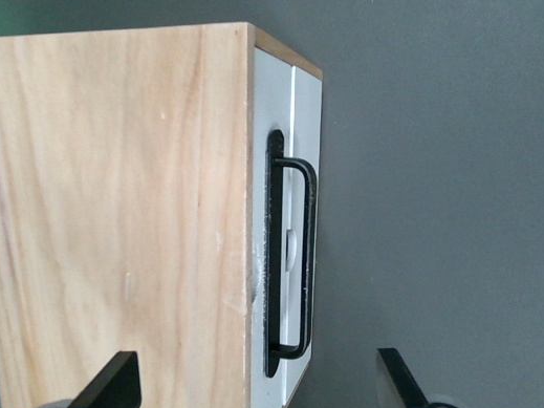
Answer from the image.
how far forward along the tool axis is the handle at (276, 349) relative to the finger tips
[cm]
17.7 centimeters
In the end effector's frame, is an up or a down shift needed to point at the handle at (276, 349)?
down
